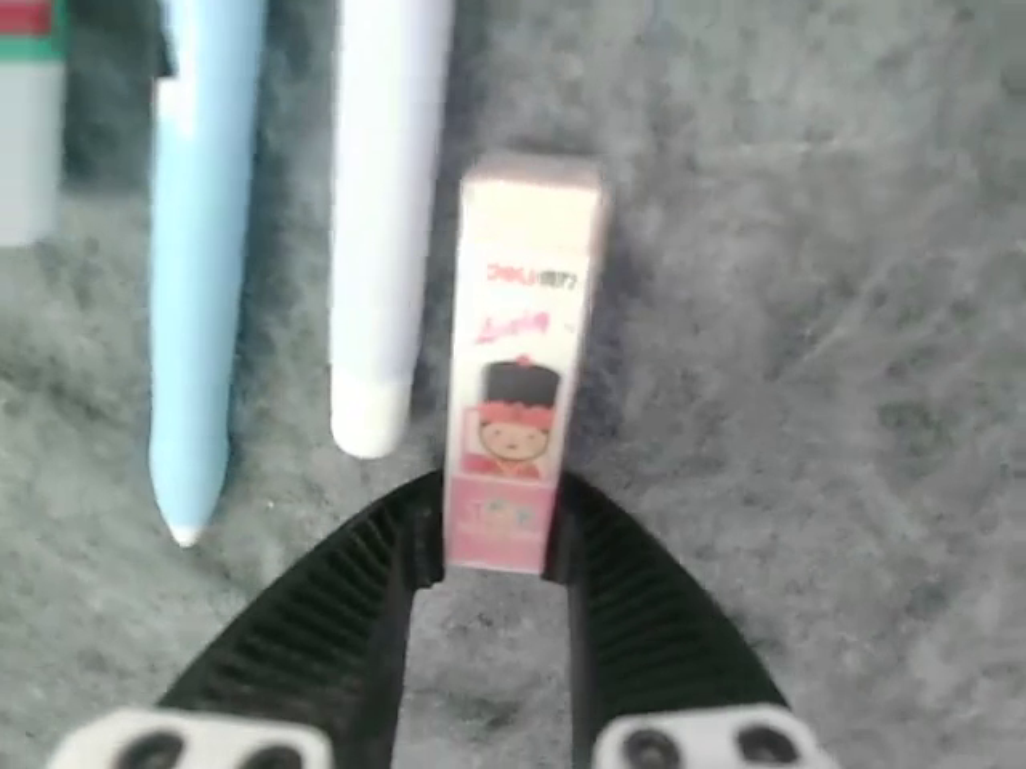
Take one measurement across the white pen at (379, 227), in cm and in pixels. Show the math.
Actual size ≈ 1.2 cm
Edge pixels: (333, 225), (430, 231)
Size in pixels = √((430 − 333)² + (231 − 225)²) = 97 px
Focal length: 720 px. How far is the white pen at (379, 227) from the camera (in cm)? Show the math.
Distance = focal length × actual size / size in pixels = 720 × 1.2 / 97 = 8.9 cm
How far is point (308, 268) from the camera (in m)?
0.10
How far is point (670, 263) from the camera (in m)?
0.10
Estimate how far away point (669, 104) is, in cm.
8.9
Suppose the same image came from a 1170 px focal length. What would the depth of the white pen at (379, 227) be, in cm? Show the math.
Distance = focal length × actual size / size in pixels = 1170 × 1.2 / 97 = 14.5 cm
